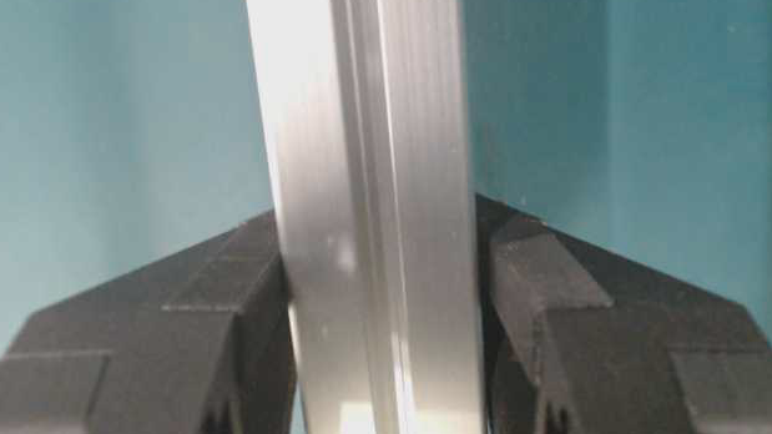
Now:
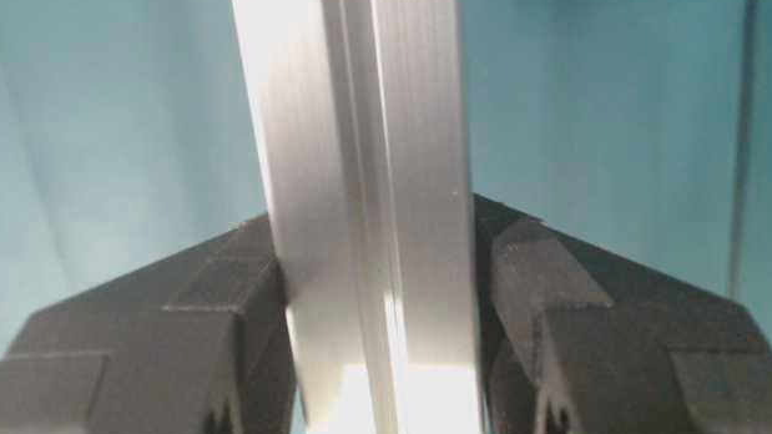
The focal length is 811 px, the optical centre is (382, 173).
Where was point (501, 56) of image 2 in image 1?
[543, 180]
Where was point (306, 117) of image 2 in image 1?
moved
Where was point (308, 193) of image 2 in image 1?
moved
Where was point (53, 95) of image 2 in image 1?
out of view
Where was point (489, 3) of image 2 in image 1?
[528, 109]
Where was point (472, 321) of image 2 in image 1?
moved
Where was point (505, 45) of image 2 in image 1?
[548, 165]
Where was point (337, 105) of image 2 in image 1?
moved
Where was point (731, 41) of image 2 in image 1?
out of view
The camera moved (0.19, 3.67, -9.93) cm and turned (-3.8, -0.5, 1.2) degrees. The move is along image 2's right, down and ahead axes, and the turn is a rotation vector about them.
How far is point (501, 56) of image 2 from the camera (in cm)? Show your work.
In image 1: (543, 180)
Lens distortion: small
Without the rotation = (543, 180) rotated by (3.8, 0.5, -1.2) degrees = (550, 123)
Disparity in y = 123 - 56 = 67 px
Pixels from centre = 123 - 173 = -50 px
Depth = (focal length * move down - pixels from centre * move ahead) / disparity = (811 * 3.67 - (-50) * (-9.93)) / 67 = (2976.37 - 496.5) / 67 = 2479.87 / 67 = 37.0 cm
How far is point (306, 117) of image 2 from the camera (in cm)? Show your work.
In image 1: it moved, so can't triangulate
Depth ≈ 10.9 cm
